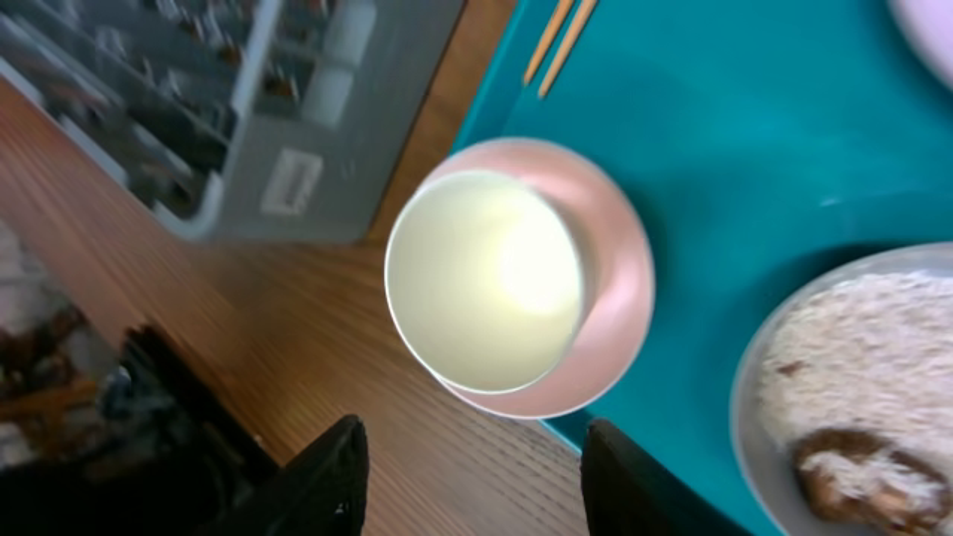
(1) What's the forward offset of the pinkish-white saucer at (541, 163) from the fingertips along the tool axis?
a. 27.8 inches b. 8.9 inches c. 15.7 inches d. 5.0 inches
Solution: d. 5.0 inches
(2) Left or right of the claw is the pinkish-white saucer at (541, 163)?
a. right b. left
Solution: a. right
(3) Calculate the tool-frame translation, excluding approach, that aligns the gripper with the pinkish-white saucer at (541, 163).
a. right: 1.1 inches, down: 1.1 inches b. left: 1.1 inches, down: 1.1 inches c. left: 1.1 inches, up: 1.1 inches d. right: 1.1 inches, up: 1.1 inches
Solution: d. right: 1.1 inches, up: 1.1 inches
